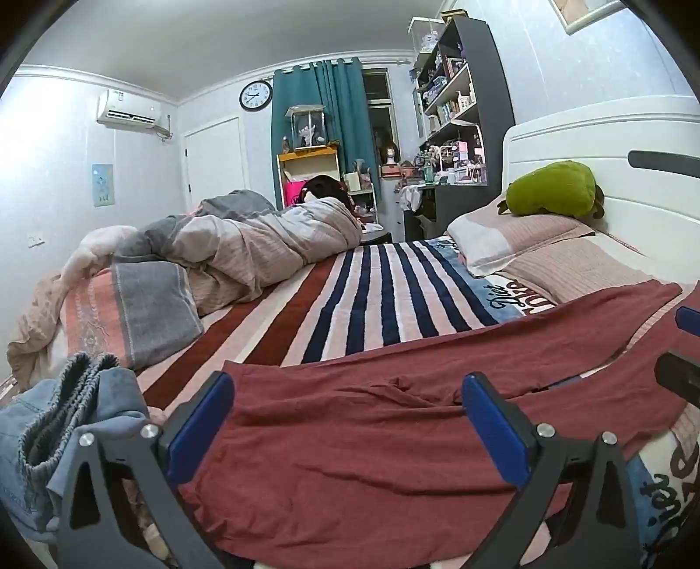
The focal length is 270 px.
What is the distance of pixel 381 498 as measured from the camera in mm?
189

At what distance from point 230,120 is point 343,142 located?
145.7cm

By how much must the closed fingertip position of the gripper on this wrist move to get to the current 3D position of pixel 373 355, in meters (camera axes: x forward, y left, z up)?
(0.284, -0.040, -0.060)

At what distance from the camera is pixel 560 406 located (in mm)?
232

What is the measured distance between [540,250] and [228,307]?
0.88 metres

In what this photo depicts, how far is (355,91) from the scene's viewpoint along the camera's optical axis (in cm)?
229.9

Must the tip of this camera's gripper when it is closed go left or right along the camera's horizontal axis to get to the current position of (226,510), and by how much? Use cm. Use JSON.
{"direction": "left", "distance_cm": 11.1}

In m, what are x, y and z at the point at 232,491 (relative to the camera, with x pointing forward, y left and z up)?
(0.190, 0.111, -0.189)

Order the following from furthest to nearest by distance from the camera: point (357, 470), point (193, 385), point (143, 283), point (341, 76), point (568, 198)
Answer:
1. point (341, 76)
2. point (568, 198)
3. point (143, 283)
4. point (193, 385)
5. point (357, 470)

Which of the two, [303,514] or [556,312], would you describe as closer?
[303,514]

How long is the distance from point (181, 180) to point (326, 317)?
3.38m

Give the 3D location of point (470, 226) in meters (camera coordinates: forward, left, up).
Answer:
(0.974, -0.492, 0.278)

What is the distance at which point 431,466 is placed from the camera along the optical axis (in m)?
0.21

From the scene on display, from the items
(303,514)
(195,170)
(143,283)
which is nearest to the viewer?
(303,514)

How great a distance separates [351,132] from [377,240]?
4.889ft

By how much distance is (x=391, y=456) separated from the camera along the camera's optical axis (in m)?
0.23

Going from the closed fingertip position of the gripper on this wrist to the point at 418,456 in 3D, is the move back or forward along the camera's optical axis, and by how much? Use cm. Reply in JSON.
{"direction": "forward", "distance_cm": 9.7}

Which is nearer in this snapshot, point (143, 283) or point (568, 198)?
point (143, 283)

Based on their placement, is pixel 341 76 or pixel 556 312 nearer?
pixel 556 312

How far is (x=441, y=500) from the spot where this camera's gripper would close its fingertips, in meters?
0.17

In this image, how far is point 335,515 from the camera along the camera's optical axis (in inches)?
6.84

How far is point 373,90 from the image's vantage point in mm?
2426

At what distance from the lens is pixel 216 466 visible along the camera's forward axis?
0.708ft

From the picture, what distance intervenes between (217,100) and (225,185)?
46.97 inches

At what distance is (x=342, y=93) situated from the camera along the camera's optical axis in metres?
2.29

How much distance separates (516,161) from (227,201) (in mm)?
1375

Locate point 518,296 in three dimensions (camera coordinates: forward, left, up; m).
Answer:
(0.552, -0.408, -0.004)
